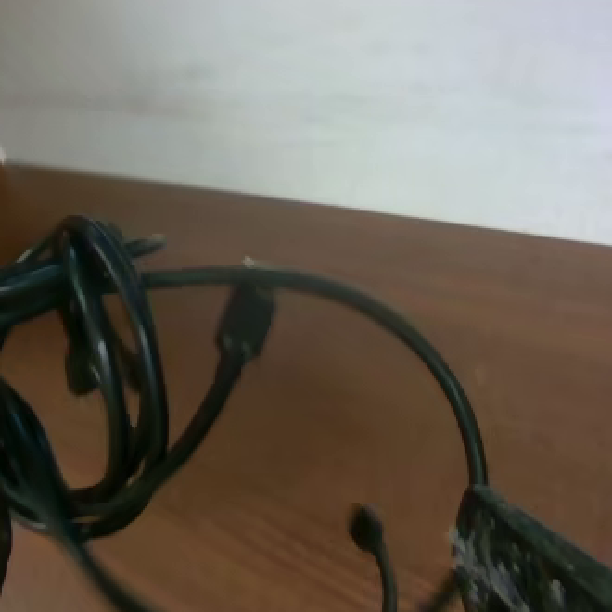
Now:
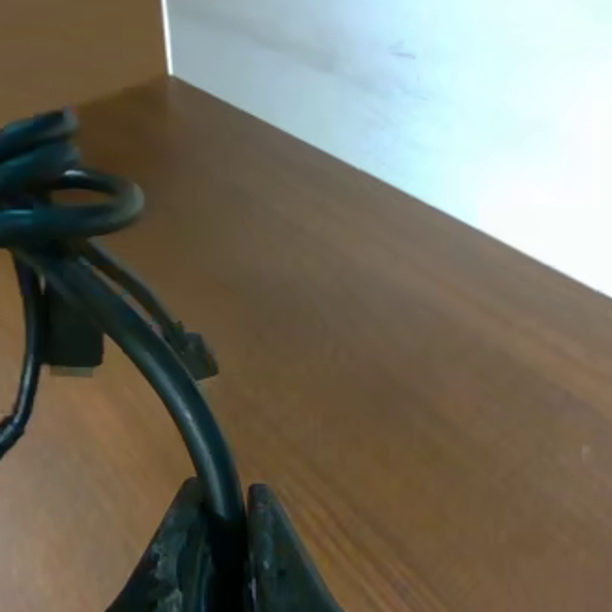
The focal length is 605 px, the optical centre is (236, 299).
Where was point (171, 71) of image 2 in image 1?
[3, 158]
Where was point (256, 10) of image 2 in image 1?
[57, 77]
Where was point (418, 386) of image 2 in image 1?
[318, 371]
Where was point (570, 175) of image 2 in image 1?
[381, 131]
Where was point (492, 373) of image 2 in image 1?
[379, 333]
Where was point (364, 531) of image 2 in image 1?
[310, 528]
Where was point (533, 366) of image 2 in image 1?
[412, 312]
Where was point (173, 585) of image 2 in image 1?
on the gripper
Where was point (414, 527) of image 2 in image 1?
[353, 505]
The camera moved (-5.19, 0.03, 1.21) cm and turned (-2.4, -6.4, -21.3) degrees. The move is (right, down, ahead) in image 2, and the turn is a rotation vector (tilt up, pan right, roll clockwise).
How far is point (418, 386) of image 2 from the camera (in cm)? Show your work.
Match in image 1: (318, 371)
Lens distortion: small
Corrected for the turn = (318, 371) rotated by (2.4, 6.4, 21.3) degrees = (358, 385)
Disparity in x = 358 − 418 = -60 px
Pixels from centre = 358 − 236 = 122 px
Depth = (focal length × move right − pixels from centre × move ahead) / disparity = (605 × (-5.19) − 122 × 1.21) / (-60) = (-3139.95 − 147.62) / (-60) = -3287.57 / (-60) = 54.8 cm
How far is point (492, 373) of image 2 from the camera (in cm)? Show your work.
Match in image 1: (379, 333)
Lens distortion: small
Corrected for the turn = (379, 333) rotated by (2.4, 6.4, 21.3) degrees = (432, 373)
Disparity in x = 432 − 492 = -60 px
Pixels from centre = 432 − 236 = 196 px
Depth = (focal length × move right − pixels from centre × move ahead) / disparity = (605 × (-5.19) − 196 × 1.21) / (-60) = (-3139.95 − 237.16) / (-60) = -3377.11 / (-60) = 56.3 cm
